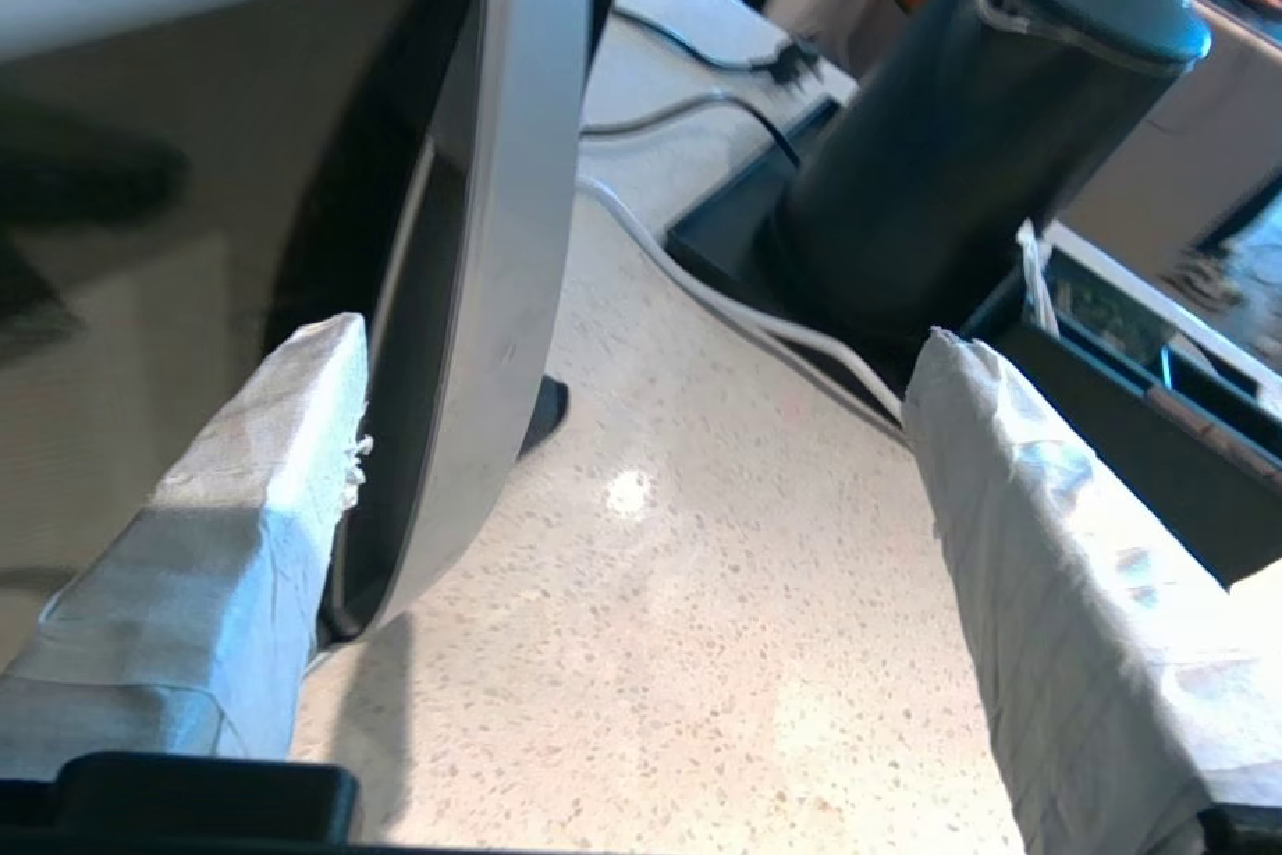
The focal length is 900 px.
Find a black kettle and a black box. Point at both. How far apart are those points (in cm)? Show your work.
Black kettle: pixel (955, 132), depth ≈ 41.8 cm
Black box: pixel (1176, 453), depth ≈ 41.5 cm
Difference across the image ≈ 18.3 cm
Depth difference = 41.8 - 41.5 = 0.3 cm
Total distance = sqrt(difference across the image^2 + depth difference^2) = sqrt(18.3^2 + 0.3^2) = 18.3 cm
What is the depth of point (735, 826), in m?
0.336
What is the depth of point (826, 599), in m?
0.414
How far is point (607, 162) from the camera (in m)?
0.587
